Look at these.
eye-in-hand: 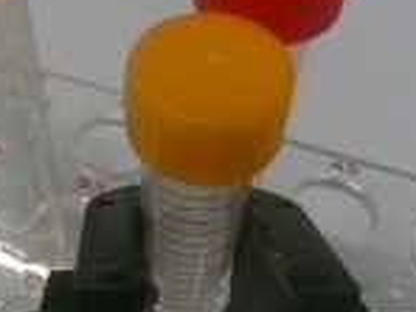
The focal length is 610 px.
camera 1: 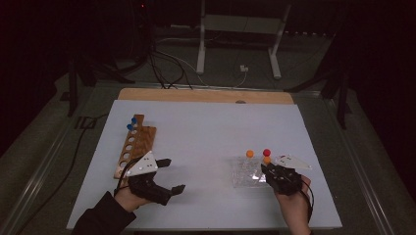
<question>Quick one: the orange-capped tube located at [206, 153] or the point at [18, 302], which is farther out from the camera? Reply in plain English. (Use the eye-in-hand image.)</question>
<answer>It's the point at [18, 302].</answer>
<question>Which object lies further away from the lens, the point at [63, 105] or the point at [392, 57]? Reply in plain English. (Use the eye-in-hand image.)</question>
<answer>The farther one is the point at [392, 57].</answer>
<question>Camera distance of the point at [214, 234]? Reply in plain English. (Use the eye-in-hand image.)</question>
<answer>The camera is 3.4 in from the point at [214, 234].</answer>
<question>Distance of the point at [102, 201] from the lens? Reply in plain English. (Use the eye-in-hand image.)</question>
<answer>3.7 in, roughly.</answer>
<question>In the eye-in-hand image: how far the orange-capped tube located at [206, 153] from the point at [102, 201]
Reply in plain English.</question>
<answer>Roughly 1.4 in.</answer>
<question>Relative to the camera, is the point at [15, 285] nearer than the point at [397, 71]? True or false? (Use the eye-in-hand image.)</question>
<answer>true</answer>
